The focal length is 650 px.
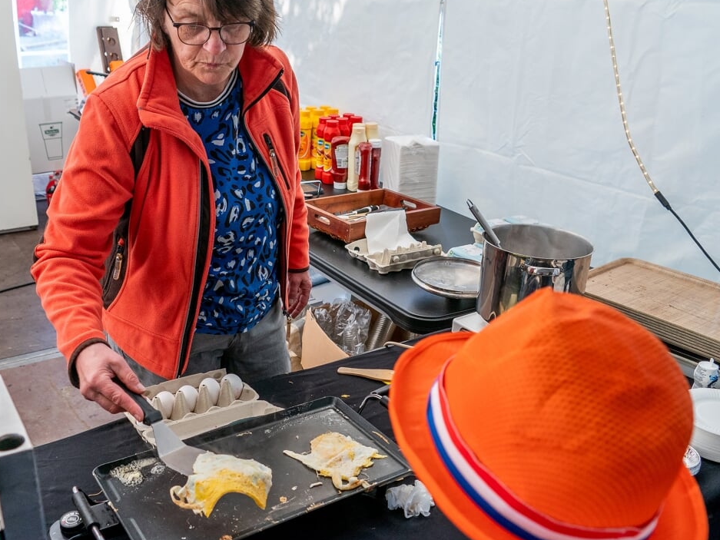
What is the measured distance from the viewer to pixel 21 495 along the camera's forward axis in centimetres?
52

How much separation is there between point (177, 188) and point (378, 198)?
141 centimetres

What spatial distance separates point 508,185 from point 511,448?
7.29 feet

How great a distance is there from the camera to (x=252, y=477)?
1132 millimetres

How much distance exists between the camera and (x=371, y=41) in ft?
10.7

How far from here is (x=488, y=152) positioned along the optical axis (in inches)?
108

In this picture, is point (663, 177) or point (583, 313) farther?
point (663, 177)

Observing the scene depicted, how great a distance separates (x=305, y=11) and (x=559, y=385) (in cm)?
359

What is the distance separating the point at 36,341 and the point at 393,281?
7.84ft

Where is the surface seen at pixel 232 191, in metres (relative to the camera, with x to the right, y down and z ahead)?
(-0.31, -0.19, 1.57)

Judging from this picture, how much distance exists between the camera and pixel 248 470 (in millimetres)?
1142

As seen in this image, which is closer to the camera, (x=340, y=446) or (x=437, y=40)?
(x=340, y=446)

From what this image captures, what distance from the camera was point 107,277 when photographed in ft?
5.18

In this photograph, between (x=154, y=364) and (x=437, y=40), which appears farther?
(x=437, y=40)

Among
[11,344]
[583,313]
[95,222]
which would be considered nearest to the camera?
[583,313]

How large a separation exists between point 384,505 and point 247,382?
59 centimetres

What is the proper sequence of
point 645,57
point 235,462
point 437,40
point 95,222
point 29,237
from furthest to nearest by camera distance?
1. point 29,237
2. point 437,40
3. point 645,57
4. point 95,222
5. point 235,462

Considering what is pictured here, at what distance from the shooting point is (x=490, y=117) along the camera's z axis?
2.71 metres

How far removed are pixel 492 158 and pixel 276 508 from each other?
1.97 meters

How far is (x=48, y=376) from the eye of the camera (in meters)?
3.29

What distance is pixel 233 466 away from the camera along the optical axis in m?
1.14

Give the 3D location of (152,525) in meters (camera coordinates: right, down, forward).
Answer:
(-0.34, 0.42, 1.04)

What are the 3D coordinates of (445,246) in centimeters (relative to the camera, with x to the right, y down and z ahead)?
(32, -8, 247)
